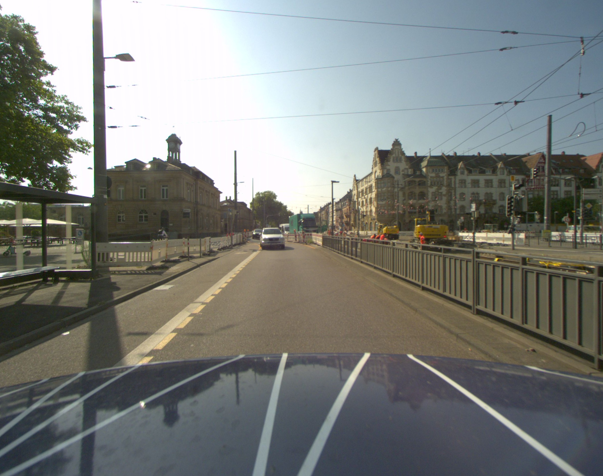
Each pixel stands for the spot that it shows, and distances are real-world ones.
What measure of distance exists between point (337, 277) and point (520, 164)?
88880 mm

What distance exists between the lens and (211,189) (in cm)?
4732

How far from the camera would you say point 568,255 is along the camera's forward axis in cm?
1423

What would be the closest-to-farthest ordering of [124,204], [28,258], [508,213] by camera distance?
1. [28,258]
2. [508,213]
3. [124,204]

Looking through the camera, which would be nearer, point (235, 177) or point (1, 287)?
point (1, 287)

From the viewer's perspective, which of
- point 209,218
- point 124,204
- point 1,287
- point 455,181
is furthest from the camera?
point 455,181

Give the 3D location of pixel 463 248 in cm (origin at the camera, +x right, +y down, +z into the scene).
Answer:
(1425, 88, 2265)

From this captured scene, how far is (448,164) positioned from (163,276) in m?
73.3

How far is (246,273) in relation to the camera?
9419 mm

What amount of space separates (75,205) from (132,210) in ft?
113

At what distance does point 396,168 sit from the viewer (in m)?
66.1

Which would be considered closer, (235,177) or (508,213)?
(508,213)

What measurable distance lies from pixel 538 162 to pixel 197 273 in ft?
293

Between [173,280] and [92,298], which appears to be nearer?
[92,298]

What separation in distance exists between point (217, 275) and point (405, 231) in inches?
2268

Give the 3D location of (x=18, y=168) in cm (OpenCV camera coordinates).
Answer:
(-1890, -462, 1479)

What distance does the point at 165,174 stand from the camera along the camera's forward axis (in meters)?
34.7

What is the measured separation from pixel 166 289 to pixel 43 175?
1758 centimetres

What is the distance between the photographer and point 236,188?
35.9 m

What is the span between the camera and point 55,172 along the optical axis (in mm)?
16796

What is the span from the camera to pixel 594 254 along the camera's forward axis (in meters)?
14.5

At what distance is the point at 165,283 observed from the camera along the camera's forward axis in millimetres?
7634

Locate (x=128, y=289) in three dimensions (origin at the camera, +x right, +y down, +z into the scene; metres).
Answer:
(-4.94, 1.46, 6.61)
